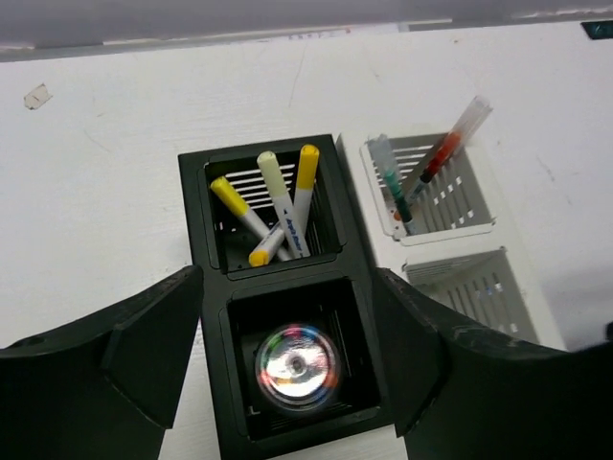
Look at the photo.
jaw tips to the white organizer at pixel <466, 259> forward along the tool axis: 7 cm.
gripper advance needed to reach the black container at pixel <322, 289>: 4 cm.
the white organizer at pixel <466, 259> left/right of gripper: Right.
